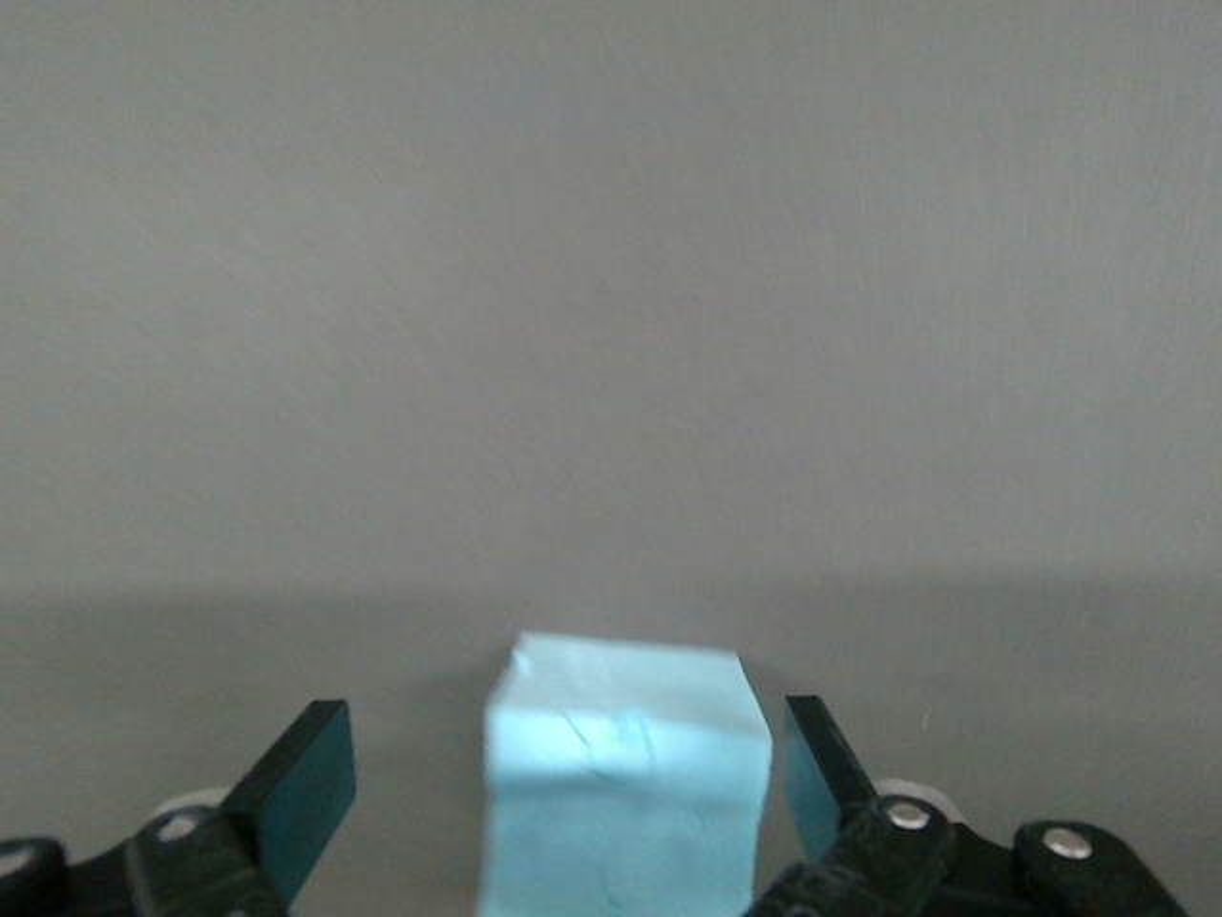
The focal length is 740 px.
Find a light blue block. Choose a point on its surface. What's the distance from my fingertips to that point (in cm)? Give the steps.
Where the fingertips would meet: pixel (570, 746), depth: about 16.4 cm
Light blue block: pixel (625, 749), depth: about 16.7 cm
Ahead = object depth - fingertip depth = 16.7 - 16.4 = 0.3 cm
Right of the fingertips: about 1.2 cm
Down from the fingertips: about 0.2 cm
Total distance = sqrt(ahead^2 + right^2 + down^2) = sqrt(0.3^2 + 1.2^2 + 0.2^2) = 1.3 cm
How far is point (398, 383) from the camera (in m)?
0.209
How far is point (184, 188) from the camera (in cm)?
20.7
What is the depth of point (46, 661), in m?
0.216
